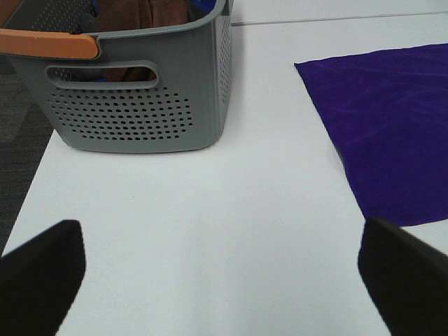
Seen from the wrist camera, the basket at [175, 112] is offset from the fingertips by 5.2 cm left.
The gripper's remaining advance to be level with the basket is 30.3 cm.
